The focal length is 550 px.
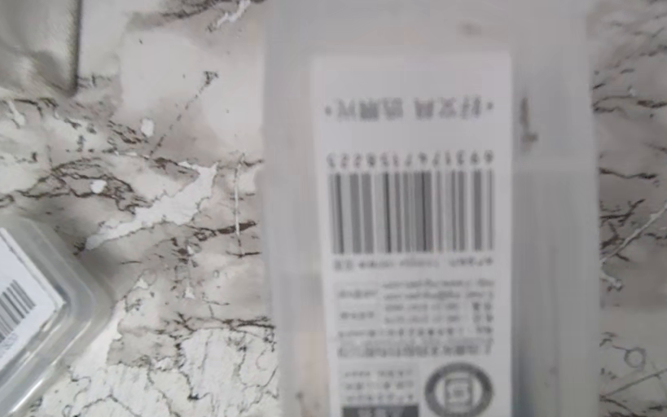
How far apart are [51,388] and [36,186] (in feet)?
0.20

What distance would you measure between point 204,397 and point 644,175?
14.6 centimetres

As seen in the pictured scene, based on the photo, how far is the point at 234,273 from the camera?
177mm

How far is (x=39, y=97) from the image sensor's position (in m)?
0.20

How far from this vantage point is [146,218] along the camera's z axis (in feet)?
0.62

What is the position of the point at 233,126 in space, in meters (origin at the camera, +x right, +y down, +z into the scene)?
(-0.029, -0.023, 0.187)

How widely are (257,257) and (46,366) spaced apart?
6.7 centimetres

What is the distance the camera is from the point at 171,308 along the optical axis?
0.18 meters

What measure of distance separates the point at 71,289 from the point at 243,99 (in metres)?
0.07

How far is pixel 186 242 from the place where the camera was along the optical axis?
0.602ft

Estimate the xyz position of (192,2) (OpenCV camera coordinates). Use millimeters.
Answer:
(-43, -61, 200)

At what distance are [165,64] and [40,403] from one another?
10.8cm

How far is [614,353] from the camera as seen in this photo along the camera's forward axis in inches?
5.51

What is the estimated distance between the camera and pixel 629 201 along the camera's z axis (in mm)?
148

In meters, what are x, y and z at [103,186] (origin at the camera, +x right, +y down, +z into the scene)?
(-0.071, -0.005, 0.196)

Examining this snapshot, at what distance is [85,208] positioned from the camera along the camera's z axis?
0.20 m

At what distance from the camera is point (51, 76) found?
20.2 centimetres
